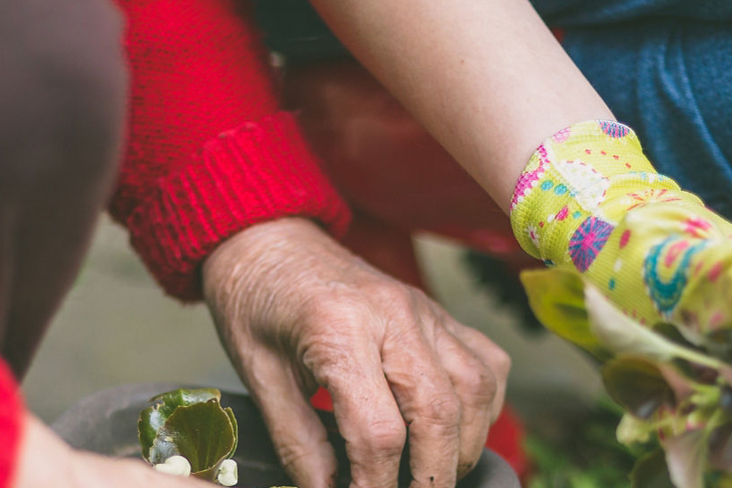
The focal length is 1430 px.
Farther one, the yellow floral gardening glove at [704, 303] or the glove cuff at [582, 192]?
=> glove cuff
